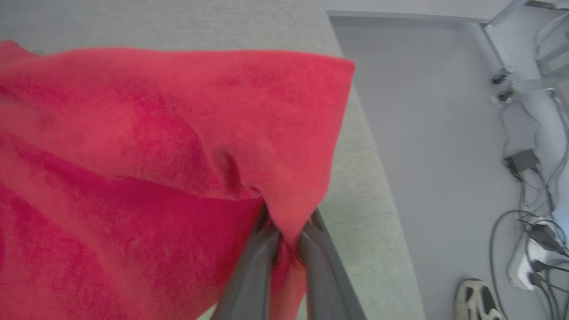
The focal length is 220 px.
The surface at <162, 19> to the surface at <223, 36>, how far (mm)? 54
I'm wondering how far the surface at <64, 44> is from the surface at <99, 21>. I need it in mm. 33
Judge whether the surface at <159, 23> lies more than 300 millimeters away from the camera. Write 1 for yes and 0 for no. 0
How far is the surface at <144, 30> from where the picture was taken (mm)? 174
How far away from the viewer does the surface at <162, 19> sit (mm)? 181
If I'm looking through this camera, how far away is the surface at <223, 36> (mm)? 183
